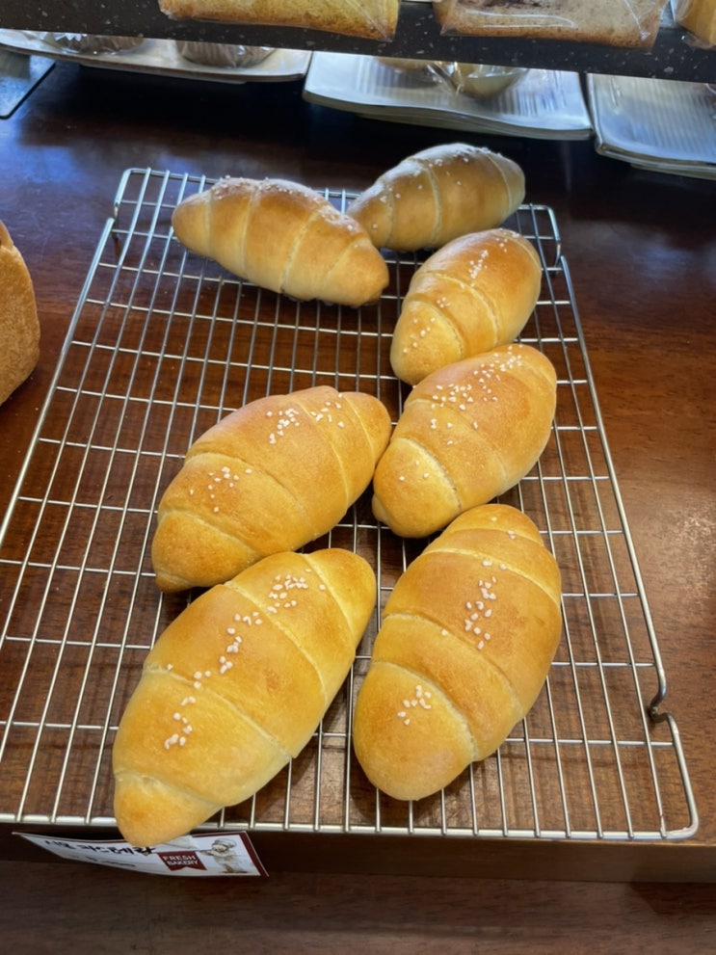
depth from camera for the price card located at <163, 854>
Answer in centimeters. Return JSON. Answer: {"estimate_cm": 38.5}
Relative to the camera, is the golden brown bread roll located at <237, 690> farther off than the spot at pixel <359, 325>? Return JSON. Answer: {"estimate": false}
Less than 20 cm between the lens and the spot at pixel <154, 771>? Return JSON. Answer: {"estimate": false}
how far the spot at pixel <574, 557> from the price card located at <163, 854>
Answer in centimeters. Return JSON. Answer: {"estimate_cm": 21.3}
